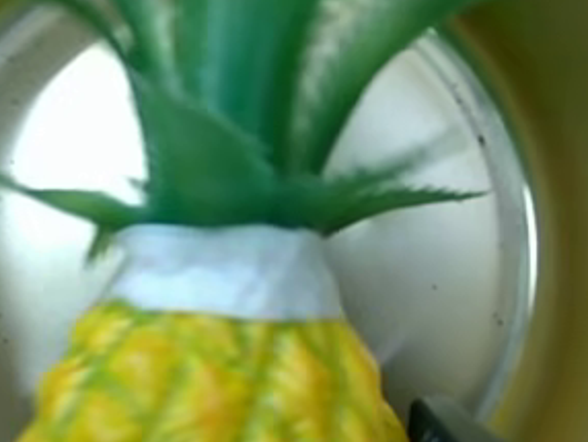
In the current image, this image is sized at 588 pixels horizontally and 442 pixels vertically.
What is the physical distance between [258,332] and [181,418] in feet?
0.048

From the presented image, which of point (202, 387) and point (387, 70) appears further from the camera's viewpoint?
point (387, 70)

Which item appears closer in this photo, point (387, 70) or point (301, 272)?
point (301, 272)

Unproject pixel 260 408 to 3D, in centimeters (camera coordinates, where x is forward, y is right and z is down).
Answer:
(9.3, -0.4, 2.2)

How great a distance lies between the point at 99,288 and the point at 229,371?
0.065 meters

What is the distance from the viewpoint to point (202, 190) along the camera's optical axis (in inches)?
4.12

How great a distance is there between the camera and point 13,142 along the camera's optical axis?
0.499 ft

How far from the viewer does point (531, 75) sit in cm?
13.4

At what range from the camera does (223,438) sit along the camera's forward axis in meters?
0.090

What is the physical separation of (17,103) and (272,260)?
7.3cm

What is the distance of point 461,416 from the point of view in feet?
0.356

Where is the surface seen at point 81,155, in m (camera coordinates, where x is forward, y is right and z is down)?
(0.153, -0.041, -0.013)

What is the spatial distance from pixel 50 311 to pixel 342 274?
0.056 m

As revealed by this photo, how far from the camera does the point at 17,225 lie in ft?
0.502

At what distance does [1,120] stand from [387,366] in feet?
0.285

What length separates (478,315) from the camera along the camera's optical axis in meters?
0.151

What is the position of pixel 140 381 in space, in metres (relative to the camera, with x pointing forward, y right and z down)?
(0.094, -0.018, 0.019)

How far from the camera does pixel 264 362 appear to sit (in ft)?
0.317

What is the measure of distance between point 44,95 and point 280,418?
0.088 metres

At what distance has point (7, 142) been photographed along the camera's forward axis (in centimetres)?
15.2
